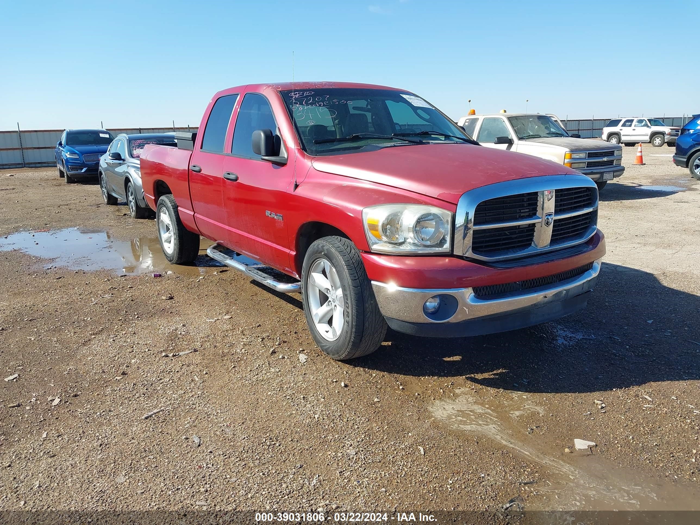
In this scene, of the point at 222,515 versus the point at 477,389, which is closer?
the point at 222,515

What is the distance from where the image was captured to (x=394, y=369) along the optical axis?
3992 mm

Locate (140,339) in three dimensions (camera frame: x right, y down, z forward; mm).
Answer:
(-1743, 642, 4664)

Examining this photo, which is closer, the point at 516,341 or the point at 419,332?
the point at 419,332

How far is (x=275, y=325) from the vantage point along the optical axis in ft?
16.1

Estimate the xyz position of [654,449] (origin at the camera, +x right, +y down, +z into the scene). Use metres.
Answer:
(1.63, 1.00, 2.99)

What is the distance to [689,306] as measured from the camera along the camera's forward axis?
5102mm

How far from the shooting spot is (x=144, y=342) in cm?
459

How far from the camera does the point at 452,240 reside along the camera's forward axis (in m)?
3.32

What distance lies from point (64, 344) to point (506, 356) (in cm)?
352

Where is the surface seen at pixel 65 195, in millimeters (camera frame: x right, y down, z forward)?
(-7950, -1873, 15641)

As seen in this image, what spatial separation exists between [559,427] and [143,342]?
3.22 metres

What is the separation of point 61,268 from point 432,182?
18.7ft

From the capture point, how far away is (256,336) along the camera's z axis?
15.3 ft

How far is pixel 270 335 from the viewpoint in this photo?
468cm

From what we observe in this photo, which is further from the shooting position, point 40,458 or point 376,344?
point 376,344

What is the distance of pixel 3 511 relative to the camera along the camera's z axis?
8.60ft

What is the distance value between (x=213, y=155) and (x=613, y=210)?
8255 millimetres

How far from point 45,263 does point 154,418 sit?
5.12 metres

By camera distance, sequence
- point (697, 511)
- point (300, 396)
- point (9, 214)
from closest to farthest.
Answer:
point (697, 511)
point (300, 396)
point (9, 214)

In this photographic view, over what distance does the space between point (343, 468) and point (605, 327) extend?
9.38 ft

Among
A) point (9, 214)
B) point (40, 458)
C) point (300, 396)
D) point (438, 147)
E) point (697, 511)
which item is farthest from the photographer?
point (9, 214)

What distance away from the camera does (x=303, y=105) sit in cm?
464
